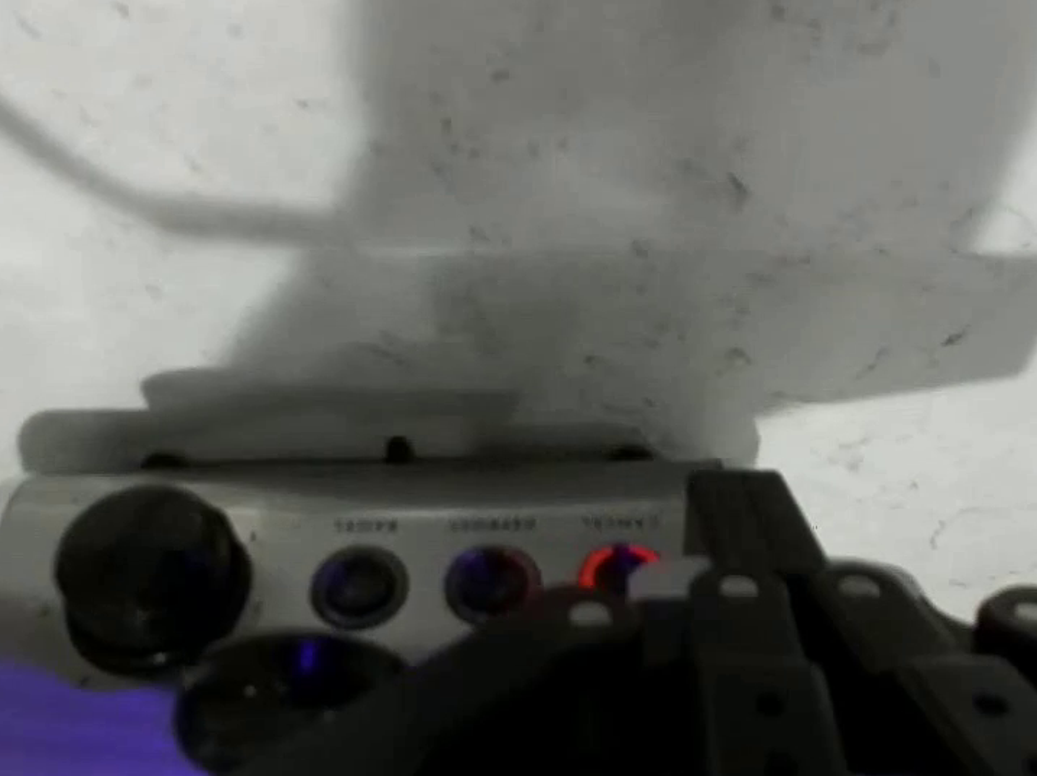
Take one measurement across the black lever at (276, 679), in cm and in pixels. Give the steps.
Actual size ≈ 2.9 cm
Endpoints: (176, 737), (348, 639)
Apparent size = √((348 - 176)² + (737 - 639)²) = 198 px
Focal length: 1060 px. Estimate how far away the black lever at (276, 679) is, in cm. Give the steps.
Depth = focal length · actual size / apparent size = 1060 · 2.9 / 198 = 15.5 cm
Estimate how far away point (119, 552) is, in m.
0.163
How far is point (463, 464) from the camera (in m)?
0.229
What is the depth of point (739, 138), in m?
0.169
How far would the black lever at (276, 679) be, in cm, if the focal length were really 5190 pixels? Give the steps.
Depth = focal length · actual size / apparent size = 5190 · 2.9 / 198 = 76.0 cm
